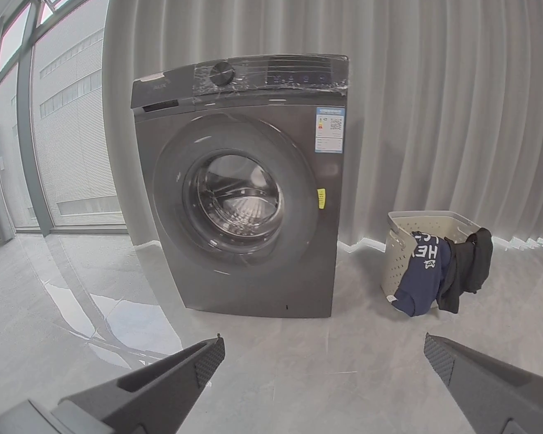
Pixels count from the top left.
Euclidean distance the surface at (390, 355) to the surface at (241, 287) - 22.0 in.
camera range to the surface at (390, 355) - 21.6 in.
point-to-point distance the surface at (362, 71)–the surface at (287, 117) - 26.3 in.
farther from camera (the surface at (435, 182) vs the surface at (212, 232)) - The surface at (435, 182).
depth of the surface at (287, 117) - 19.4 in.
